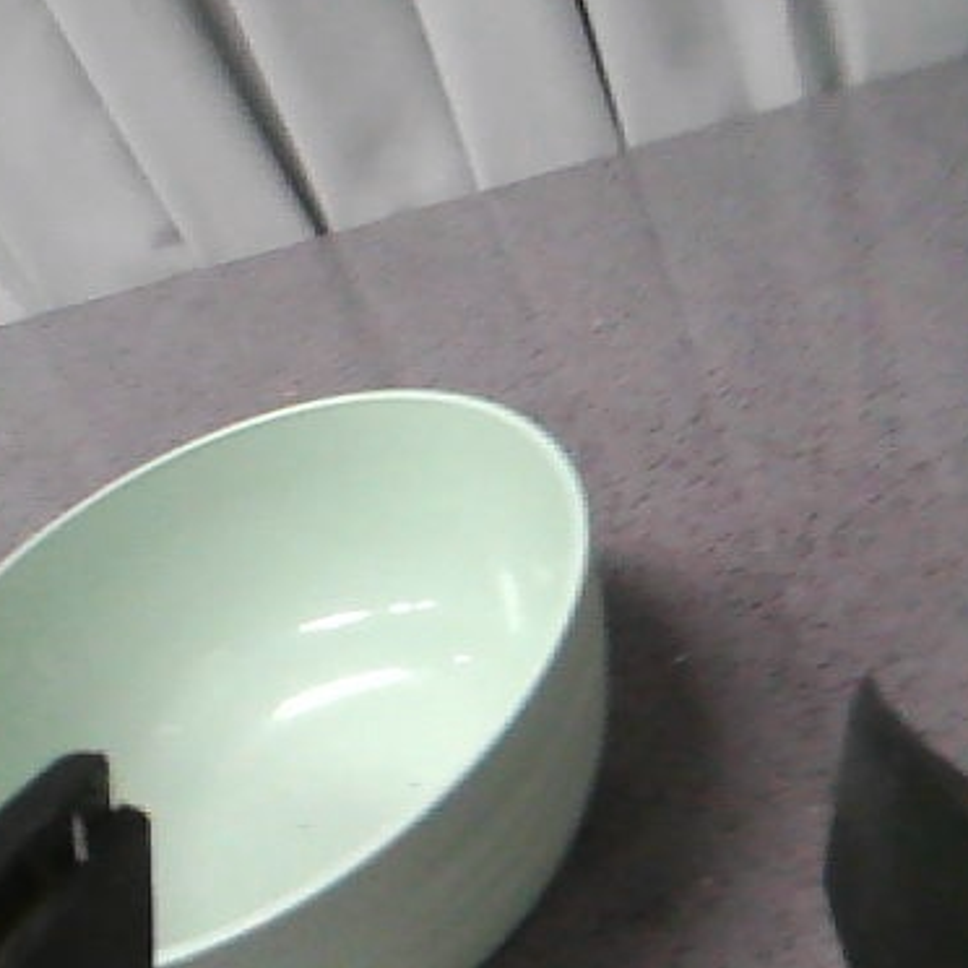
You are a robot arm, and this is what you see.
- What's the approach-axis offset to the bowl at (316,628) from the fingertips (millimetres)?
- It's 272 mm.
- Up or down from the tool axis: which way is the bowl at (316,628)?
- Move down.
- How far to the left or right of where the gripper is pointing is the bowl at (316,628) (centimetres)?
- 5.0 cm to the left, roughly.
